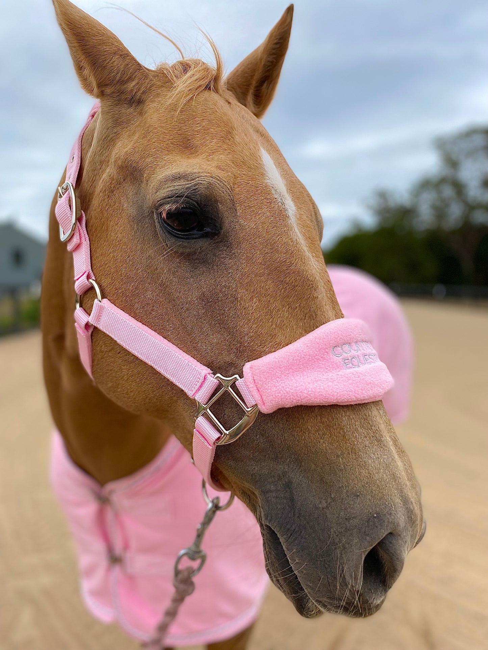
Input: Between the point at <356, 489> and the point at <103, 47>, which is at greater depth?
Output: point at <103, 47>
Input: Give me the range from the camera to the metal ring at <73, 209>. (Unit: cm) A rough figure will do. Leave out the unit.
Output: 62
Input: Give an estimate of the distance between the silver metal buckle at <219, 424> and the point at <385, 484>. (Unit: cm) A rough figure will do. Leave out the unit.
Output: 15
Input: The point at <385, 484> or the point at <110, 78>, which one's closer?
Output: point at <385, 484>
